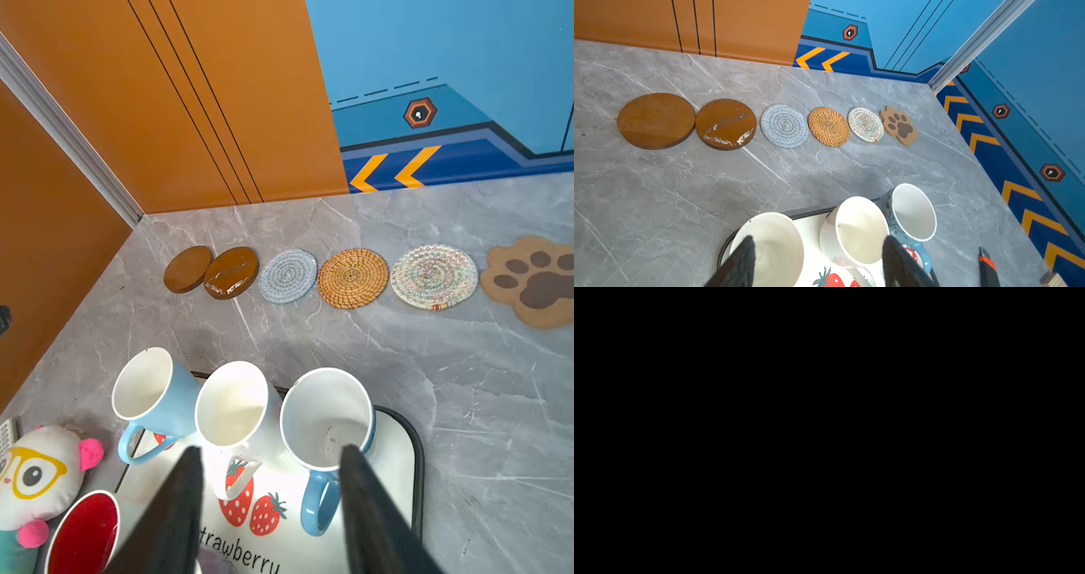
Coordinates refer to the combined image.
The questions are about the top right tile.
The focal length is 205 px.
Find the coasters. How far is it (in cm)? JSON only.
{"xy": [829, 126], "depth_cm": 49.3}
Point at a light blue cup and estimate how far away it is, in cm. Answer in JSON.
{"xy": [775, 256], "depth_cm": 30.0}
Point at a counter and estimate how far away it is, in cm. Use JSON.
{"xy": [661, 205], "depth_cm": 30.2}
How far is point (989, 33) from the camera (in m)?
0.655
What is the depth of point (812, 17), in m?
0.504
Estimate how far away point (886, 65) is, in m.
0.705
